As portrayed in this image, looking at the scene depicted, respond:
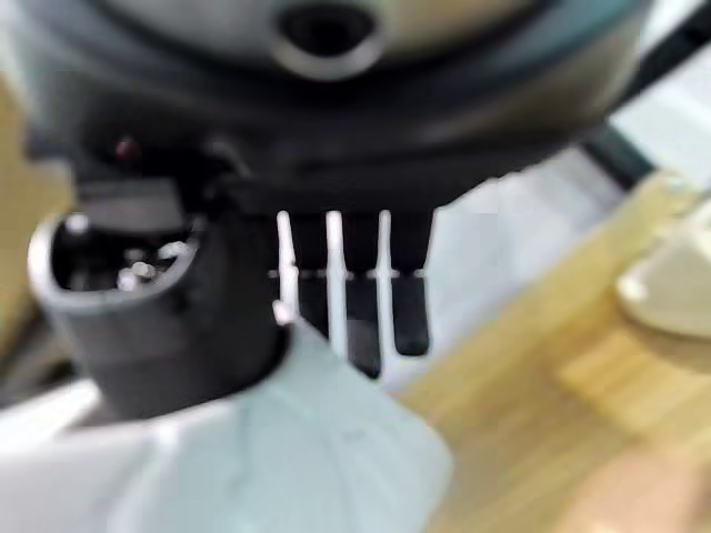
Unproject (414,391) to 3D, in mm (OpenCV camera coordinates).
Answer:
(55, 104, 306)

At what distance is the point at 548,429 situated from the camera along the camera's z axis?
24.2 cm

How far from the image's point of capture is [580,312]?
0.268 m

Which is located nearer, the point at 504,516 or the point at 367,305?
the point at 367,305

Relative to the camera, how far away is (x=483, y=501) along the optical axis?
0.775ft

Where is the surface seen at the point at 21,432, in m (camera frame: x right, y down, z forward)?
(-0.067, 0.031, 0.066)

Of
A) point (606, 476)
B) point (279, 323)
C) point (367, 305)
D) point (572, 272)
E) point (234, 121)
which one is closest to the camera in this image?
point (234, 121)

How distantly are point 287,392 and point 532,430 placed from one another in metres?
0.253

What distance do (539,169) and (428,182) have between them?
0.304 m

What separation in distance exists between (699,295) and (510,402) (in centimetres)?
15.3

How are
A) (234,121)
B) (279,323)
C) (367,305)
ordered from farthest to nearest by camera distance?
(367,305) > (279,323) > (234,121)

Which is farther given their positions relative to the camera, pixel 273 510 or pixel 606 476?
pixel 606 476

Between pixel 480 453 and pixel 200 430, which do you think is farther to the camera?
pixel 480 453

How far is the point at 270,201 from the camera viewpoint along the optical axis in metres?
0.067

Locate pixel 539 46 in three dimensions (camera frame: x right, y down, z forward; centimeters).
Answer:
(2.4, -3.0, 4.3)

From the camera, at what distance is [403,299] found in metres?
0.144

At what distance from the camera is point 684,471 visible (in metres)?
0.158

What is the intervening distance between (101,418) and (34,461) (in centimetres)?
1.5

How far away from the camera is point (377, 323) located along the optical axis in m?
0.140

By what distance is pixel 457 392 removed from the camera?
0.296 metres

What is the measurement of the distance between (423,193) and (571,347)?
271mm

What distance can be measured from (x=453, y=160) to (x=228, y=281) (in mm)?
44

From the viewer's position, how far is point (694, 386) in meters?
0.181
